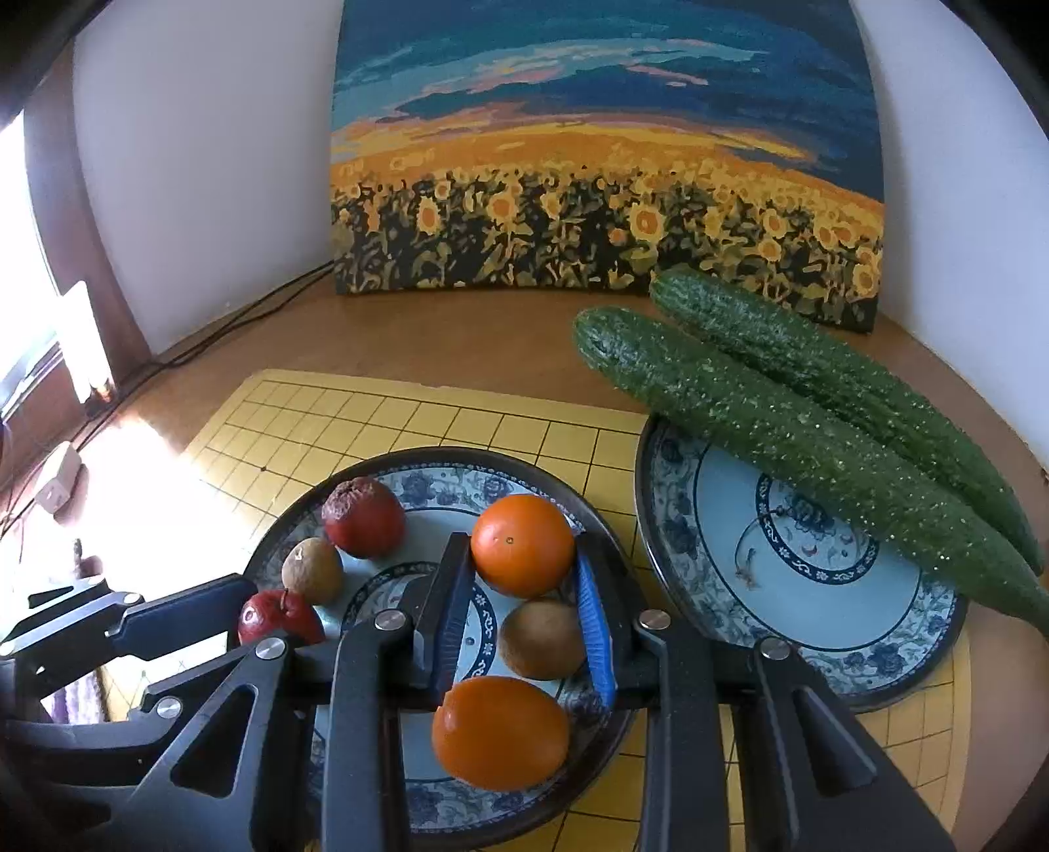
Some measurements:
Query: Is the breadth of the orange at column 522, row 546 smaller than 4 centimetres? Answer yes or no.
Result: Yes
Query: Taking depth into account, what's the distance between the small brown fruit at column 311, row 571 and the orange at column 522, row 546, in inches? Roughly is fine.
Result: 3 inches
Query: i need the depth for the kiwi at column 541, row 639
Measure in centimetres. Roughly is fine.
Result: 10 centimetres
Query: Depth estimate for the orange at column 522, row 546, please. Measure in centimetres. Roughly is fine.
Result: 10 centimetres
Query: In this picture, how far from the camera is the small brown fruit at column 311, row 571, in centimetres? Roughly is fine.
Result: 12 centimetres
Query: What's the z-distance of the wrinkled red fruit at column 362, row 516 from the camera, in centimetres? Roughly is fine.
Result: 13 centimetres
